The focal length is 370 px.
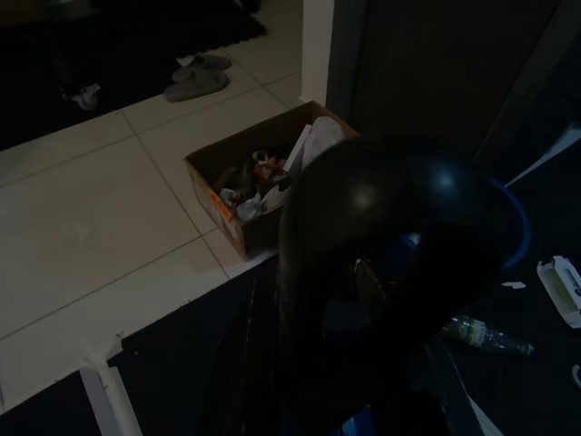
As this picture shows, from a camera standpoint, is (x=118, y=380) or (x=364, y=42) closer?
(x=118, y=380)

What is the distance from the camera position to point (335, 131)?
3.426 feet

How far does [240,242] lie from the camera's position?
2.947ft

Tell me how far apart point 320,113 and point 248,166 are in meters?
0.271

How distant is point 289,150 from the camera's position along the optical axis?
45.30 inches

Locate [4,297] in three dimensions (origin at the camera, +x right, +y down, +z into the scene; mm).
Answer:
(-691, 191, 876)

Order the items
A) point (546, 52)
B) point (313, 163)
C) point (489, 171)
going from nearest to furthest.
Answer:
1. point (313, 163)
2. point (546, 52)
3. point (489, 171)

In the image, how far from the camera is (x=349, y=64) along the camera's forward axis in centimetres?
109.2

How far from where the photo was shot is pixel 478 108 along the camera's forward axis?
85.0 cm

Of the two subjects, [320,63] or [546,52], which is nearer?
[546,52]

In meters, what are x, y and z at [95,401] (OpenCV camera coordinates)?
(-0.401, 0.374, 0.743)

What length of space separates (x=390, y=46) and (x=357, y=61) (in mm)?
147

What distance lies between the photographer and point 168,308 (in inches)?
34.35

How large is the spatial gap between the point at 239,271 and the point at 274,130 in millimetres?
424

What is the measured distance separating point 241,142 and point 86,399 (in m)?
0.700

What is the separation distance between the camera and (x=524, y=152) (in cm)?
97.4

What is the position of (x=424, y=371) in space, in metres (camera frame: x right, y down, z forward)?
(0.023, 0.027, 0.065)

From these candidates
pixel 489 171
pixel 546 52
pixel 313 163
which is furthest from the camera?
pixel 489 171

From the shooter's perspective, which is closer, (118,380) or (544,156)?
(118,380)

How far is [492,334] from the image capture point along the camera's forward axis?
2.606 feet

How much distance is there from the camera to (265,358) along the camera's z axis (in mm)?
65

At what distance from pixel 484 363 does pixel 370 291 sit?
87.3cm
